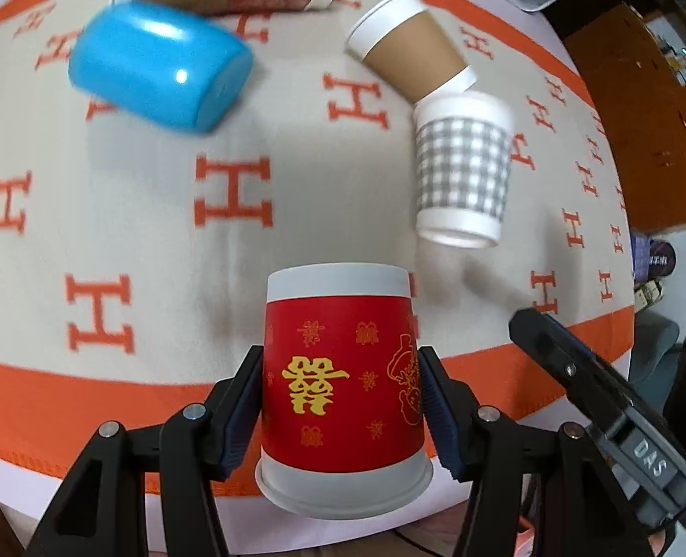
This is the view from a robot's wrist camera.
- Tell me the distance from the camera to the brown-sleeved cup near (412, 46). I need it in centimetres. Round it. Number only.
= 16
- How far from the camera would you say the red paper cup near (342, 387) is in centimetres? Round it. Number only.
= 8
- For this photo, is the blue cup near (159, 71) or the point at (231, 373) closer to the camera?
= blue cup near (159, 71)
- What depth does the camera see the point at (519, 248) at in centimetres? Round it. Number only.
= 24
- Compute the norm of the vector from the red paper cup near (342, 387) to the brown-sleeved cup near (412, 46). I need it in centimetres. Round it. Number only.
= 21
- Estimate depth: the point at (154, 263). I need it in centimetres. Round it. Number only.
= 15
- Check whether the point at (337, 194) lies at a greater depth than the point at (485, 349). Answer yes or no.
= No.
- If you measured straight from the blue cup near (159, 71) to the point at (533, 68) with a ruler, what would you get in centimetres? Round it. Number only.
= 47
